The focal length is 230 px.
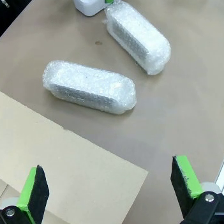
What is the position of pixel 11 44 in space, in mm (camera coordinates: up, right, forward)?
(167, -248, 517)

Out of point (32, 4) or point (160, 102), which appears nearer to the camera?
point (160, 102)

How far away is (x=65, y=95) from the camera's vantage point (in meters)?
0.435

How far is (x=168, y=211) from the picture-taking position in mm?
407

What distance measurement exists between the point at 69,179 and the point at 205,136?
0.289m

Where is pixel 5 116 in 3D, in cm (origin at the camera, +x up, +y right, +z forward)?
(-1.0, -17.1, 34.8)

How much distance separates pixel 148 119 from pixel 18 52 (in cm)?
33.9

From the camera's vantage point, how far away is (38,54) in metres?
0.507

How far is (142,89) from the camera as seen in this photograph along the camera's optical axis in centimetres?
48.1

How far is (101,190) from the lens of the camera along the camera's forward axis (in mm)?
317

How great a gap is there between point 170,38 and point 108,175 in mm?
360

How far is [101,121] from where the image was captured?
0.460m

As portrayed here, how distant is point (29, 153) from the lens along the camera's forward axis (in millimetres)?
331

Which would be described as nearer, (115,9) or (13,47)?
(115,9)

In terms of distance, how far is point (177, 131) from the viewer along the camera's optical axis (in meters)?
0.454

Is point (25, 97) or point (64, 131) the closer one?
point (64, 131)

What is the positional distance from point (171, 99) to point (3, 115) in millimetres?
330

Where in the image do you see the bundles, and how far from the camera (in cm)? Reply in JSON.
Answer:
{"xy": [89, 87], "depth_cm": 39.8}
